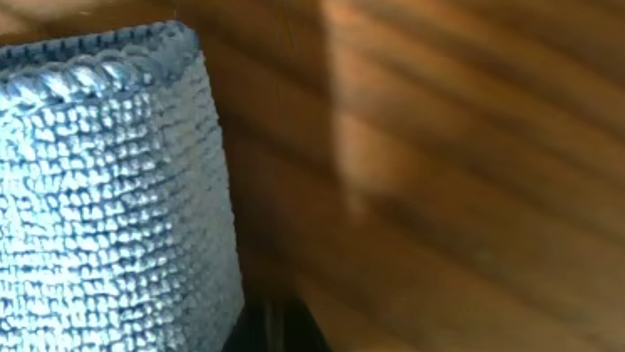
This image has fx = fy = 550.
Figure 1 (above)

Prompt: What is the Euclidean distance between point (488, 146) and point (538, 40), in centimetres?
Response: 1.6cm

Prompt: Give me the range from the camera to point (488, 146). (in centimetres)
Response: 8.2cm

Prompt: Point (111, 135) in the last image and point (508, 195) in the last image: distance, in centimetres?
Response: 5.9cm

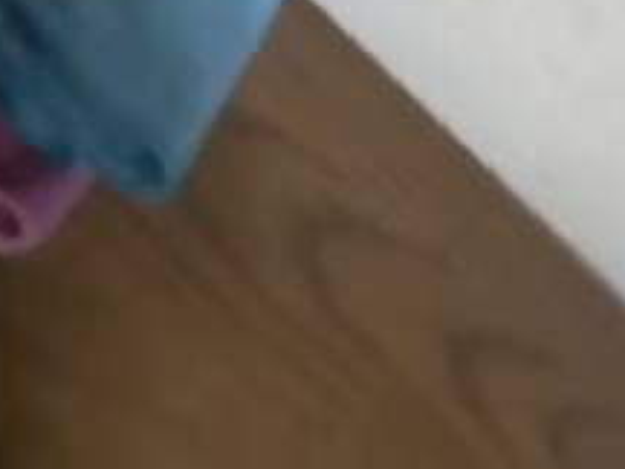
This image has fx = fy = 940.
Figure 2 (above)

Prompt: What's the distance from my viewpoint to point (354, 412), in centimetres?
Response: 43.1cm

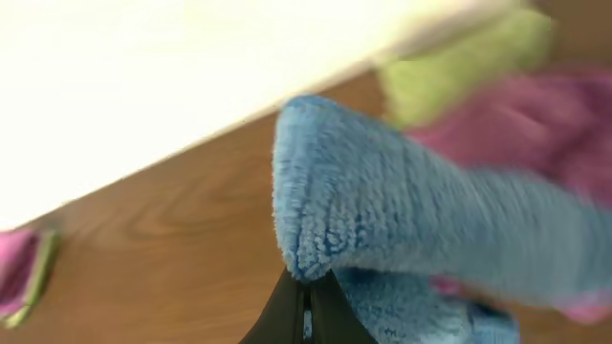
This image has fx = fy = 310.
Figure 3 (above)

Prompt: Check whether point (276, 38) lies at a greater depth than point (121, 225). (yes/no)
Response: No

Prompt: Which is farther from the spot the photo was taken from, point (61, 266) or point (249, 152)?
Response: Point (61, 266)

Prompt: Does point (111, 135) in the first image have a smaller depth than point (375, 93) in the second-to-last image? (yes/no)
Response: Yes

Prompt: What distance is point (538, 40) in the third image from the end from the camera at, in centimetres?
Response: 7.5cm

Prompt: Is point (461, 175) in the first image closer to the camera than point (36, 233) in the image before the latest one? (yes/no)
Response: Yes

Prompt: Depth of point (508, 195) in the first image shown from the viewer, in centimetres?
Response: 8.5cm

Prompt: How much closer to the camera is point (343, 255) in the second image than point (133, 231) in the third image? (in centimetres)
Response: 8.1cm

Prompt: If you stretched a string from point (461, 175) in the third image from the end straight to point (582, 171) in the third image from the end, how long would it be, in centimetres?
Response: 1.7cm

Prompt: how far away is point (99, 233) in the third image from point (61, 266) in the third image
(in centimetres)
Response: 11.8cm

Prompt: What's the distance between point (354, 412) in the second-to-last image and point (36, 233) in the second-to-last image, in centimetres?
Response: 20.0cm

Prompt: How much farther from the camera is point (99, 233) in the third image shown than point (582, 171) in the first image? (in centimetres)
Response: 48.5cm

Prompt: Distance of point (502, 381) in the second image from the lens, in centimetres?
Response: 51.0cm

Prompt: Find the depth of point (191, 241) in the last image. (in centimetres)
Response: 45.1cm

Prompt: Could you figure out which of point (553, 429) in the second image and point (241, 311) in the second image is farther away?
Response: Point (553, 429) in the second image

